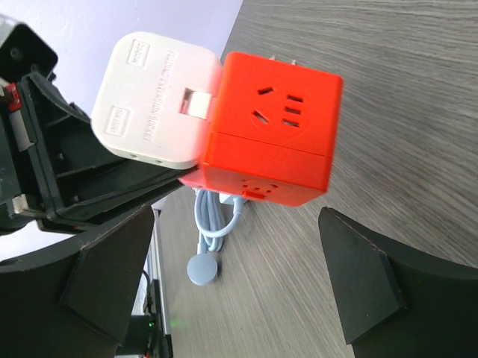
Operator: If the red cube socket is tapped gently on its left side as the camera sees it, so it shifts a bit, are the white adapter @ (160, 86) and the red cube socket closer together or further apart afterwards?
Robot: further apart
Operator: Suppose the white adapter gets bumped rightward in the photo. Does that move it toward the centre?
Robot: yes
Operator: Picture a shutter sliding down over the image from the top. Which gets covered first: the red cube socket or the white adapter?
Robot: the white adapter
